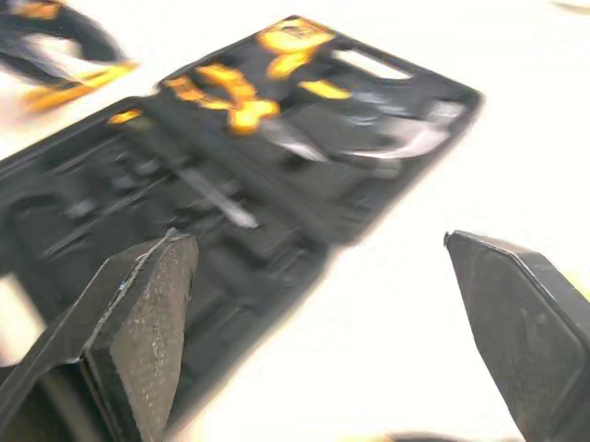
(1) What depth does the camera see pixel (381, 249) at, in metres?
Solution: 0.240 m
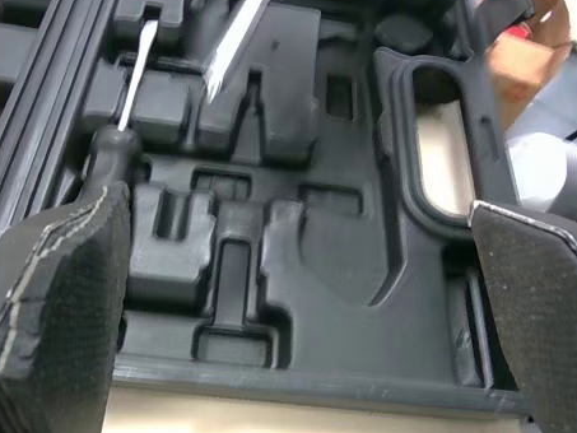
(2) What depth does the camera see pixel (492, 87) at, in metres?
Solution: 0.258 m
